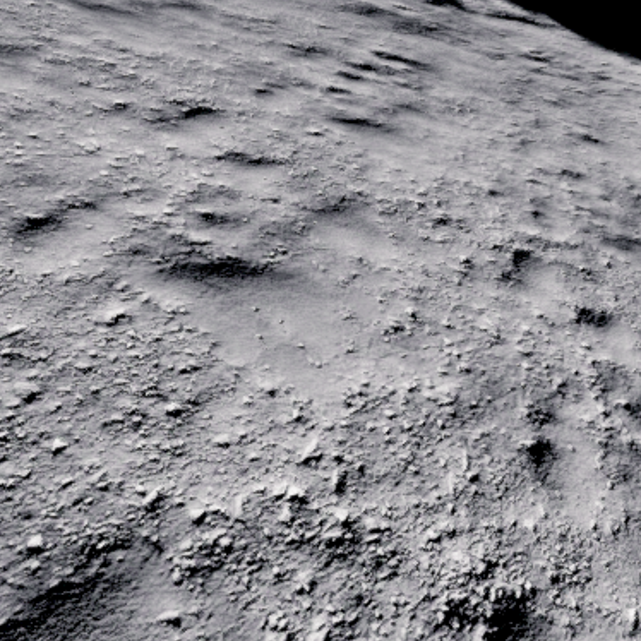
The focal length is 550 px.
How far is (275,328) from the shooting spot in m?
4.20

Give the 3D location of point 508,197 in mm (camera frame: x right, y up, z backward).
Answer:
(2613, 1710, -7292)

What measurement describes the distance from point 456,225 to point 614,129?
7.68 metres

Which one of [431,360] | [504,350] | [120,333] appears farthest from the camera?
[504,350]

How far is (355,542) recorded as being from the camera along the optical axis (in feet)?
10.5

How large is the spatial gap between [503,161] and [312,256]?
15.6 feet

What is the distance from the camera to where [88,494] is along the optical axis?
2977mm

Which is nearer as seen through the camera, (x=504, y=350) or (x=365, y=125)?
(x=504, y=350)

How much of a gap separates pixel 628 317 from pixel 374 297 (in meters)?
3.15

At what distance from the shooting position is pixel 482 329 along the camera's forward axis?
4.96 metres

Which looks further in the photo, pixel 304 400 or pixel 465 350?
pixel 465 350

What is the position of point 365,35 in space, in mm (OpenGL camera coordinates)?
(978, 6032, -11003)

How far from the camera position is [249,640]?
2.72 m

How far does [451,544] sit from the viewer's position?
335 cm

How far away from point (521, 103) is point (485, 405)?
881 centimetres

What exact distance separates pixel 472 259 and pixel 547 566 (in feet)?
10.6

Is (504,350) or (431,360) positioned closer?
(431,360)

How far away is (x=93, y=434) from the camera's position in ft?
10.5

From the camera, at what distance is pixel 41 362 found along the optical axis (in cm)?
344

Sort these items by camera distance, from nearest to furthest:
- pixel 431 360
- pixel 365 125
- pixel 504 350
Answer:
pixel 431 360 → pixel 504 350 → pixel 365 125

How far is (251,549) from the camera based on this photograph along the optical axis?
3008 millimetres

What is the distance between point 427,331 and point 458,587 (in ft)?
6.83

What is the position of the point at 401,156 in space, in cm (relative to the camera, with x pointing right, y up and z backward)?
(113, 224, -722)
